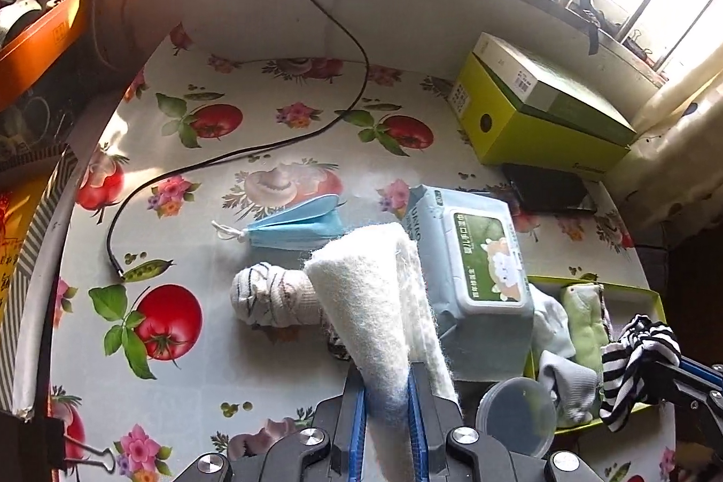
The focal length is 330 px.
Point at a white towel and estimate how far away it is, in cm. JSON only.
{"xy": [364, 305], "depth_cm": 10.2}
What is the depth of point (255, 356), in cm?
24.7
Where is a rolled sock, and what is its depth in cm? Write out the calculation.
Pixel: (271, 294)
Edge pixels: (278, 266), (280, 328)
Size in pixels = sqrt((280 - 278)^2 + (328 - 266)^2) = 62 px
True size: about 4.7 cm
Depth = focal length * true size / size in pixels = 330 * 4.7 / 62 = 25.0 cm
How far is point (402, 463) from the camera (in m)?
0.115
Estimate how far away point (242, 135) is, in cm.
33.0
